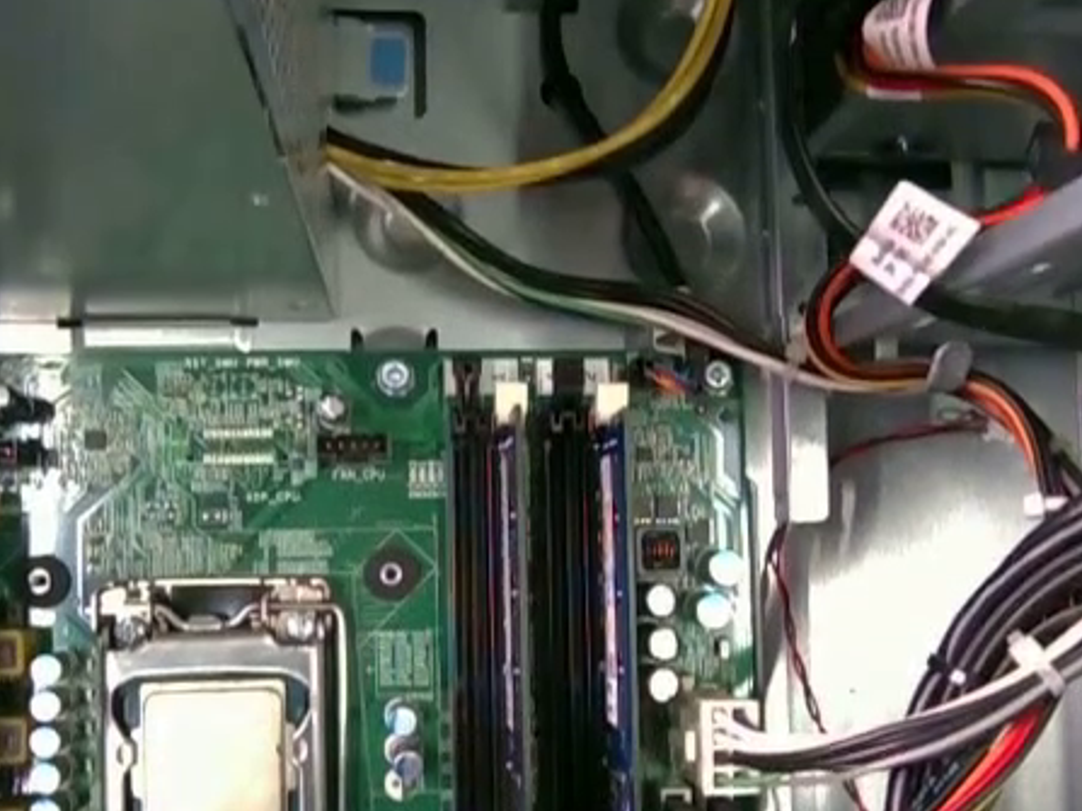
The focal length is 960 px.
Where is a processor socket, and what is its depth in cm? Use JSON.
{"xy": [211, 751], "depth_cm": 20.1}
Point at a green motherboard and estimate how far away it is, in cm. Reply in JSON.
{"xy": [412, 434], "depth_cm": 21.4}
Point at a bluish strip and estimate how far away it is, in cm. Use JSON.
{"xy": [608, 645], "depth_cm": 19.8}
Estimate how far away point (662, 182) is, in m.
0.23
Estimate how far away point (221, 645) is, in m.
0.20
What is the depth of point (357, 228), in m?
0.23
